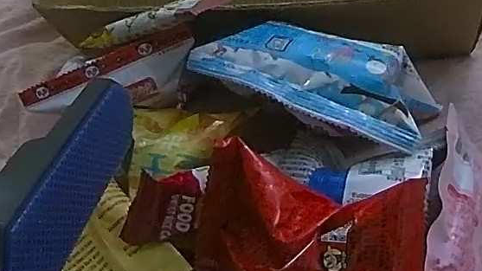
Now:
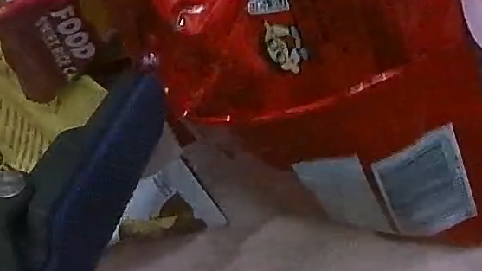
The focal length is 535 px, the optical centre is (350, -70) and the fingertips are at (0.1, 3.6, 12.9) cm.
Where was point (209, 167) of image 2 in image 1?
out of view
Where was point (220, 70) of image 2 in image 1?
[292, 262]
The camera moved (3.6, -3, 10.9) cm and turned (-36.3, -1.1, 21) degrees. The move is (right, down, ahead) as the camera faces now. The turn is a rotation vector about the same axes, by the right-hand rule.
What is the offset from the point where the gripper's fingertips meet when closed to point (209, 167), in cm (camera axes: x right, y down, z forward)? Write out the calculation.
Match in image 1: out of view, so can't triangulate
Depth by eye ≈ 16.3 cm
Right of the camera ≈ -4.7 cm
Down from the camera ≈ 8.0 cm
Offset = (right, down, depth) - fingertips = (-4.7, 8.0, 16.3) - (0.1, 3.6, 12.9) = (-4.8, 4.4, 3.4) cm
Between the fingers? no
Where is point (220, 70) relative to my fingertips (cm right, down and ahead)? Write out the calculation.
Match in image 1: (292, 262)
Lens distortion: too large to triangulate
Depth by eye ≈ 10.6 cm
Right of the camera ≈ -2.7 cm
Down from the camera ≈ 2.9 cm
Offset = (right, down, depth) - fingertips = (-2.7, 2.9, 10.6) - (0.1, 3.6, 12.9) = (-2.8, -0.7, -2.3) cm
Between the fingers? maybe
